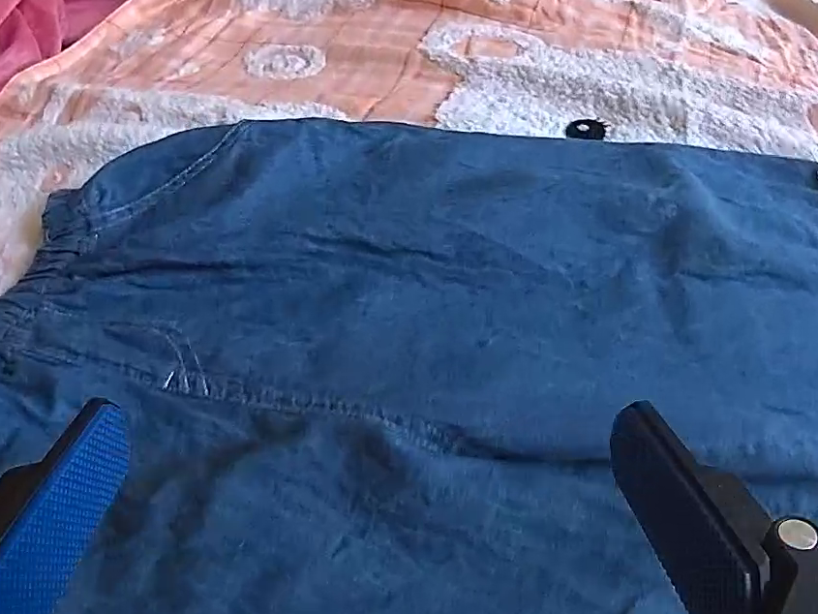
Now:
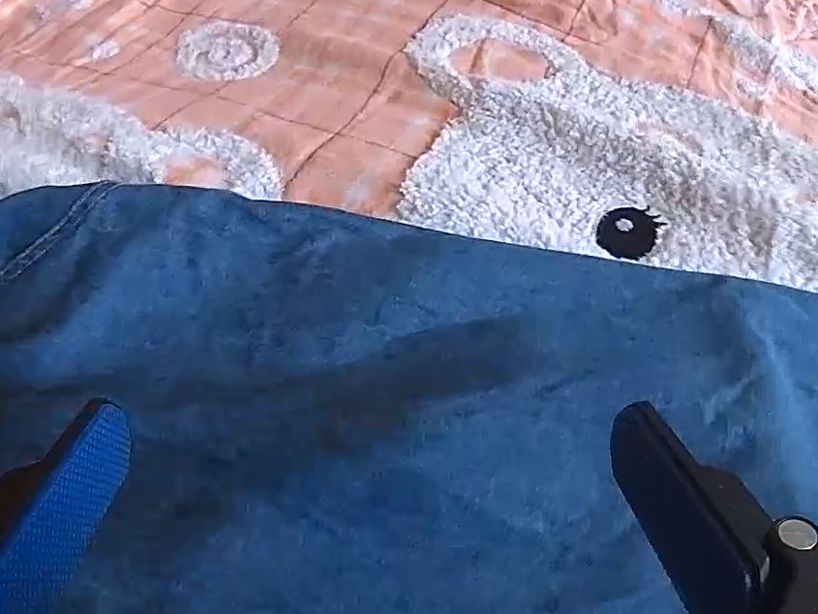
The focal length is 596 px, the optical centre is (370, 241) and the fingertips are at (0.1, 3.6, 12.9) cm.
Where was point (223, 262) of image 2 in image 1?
[339, 157]
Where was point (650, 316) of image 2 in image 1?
[605, 165]
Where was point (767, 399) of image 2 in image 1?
[695, 201]
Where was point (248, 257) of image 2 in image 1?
[353, 153]
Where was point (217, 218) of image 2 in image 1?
[328, 132]
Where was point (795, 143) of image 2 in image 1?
[702, 73]
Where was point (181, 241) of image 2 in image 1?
[308, 146]
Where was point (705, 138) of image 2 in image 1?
[634, 77]
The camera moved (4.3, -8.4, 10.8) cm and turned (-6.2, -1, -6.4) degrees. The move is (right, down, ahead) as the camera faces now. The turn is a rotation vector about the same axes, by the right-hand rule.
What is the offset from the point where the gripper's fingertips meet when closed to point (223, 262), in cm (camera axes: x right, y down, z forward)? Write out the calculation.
Same point in image 1: (339, 157)
Lens distortion: small
With the camera's turn undone = (339, 157) rotated by (6.2, 1, 6.4) degrees = (362, 88)
Parallax in y = 88 − 262 = -174 px
Pixels from centre = 88 − 241 = -153 px
Depth = (focal length × move down − pixels from centre × move ahead) ÷ parallax = (596 × (-8.4) − (-153) × 10.8) ÷ (-174) = (-5006.4 − (-1652.4)) ÷ (-174) = -3354 ÷ (-174) = 19.3 cm
Right of the camera = (x − centre x) × depth ÷ focal length = (223 − 370) × 19.3 ÷ 596 = -4.8 cm
Down from the camera = (y − centre y) × depth ÷ focal length = (262 − 241) × 19.3 ÷ 596 = 0.7 cm
From the fingertips = (right, down, depth) − fingertips = (-4.8, 0.7, 19.3) − (0.1, 3.6, 12.9) = (-4.9, -2.9, 6.4) cm
Between the fingers? no
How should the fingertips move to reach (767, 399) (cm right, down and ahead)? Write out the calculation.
Same point in image 1: (695, 201)
Lens distortion: too large to triangulate
Depth ≈ 15.5 cm
Right of the camera ≈ 12.7 cm
Down from the camera ≈ 5.1 cm
From the fingertips = (right, down, depth) − fingertips = (12.7, 5.1, 15.5) − (0.1, 3.6, 12.9) = (12.6, 1.5, 2.6) cm
Between the fingers? no
